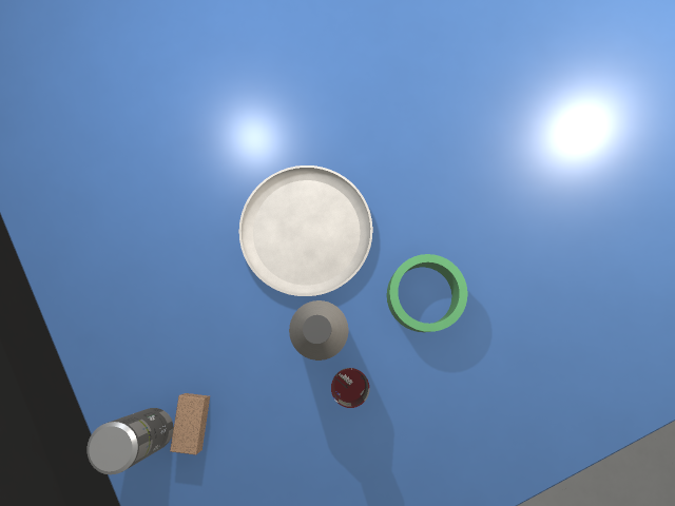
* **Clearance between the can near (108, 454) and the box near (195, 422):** 7 mm
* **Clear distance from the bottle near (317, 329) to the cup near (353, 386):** 20 mm
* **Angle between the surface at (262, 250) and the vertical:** 89°
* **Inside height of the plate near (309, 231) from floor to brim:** 16 mm
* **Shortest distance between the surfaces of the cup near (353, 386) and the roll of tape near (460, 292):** 79 mm
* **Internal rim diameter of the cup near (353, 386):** 43 mm
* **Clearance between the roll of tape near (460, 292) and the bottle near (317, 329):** 60 mm
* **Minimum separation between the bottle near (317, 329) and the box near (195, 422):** 131 mm
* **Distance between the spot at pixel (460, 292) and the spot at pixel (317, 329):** 205 mm
